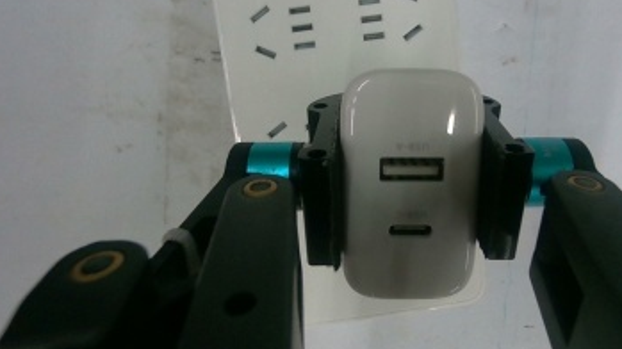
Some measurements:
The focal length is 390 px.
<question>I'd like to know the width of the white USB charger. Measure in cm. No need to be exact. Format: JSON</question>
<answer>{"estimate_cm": 3}</answer>
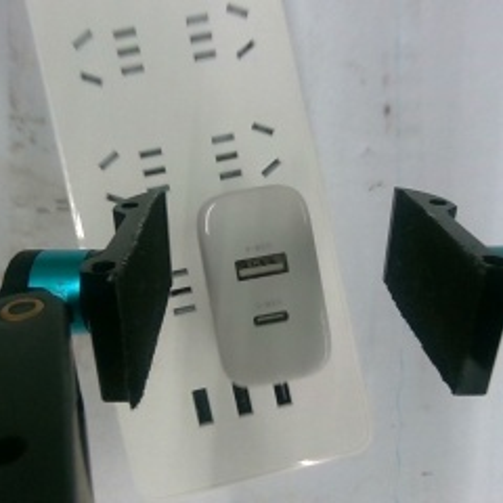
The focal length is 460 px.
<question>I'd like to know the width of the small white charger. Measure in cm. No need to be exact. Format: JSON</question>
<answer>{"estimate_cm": 4}</answer>
